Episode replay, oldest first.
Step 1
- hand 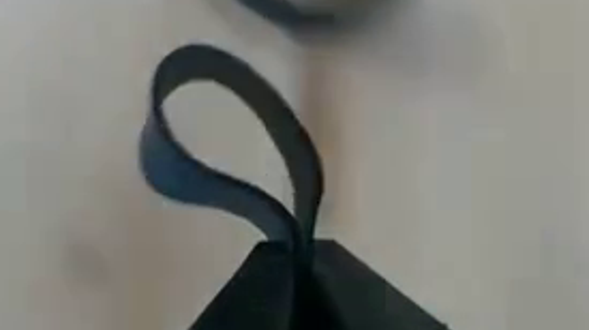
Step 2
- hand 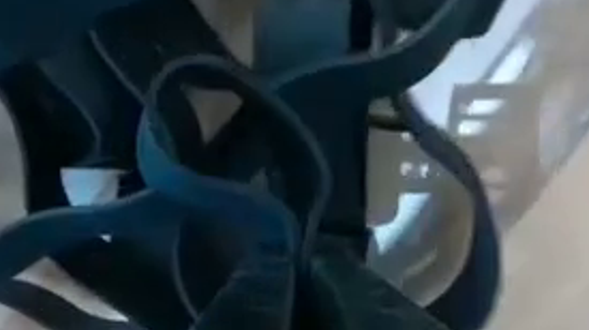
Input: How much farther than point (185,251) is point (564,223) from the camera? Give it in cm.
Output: 4.2 cm
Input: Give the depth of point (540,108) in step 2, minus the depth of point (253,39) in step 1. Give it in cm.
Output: -3.0 cm
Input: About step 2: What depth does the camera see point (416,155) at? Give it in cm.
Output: 16.0 cm
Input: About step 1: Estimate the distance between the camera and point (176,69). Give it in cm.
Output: 18.3 cm
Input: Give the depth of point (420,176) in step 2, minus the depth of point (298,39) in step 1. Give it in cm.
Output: -3.0 cm
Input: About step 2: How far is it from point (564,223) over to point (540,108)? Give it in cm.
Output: 2.8 cm
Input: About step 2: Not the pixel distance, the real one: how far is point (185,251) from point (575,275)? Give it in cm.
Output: 9.6 cm
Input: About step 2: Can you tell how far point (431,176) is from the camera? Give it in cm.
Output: 16.1 cm
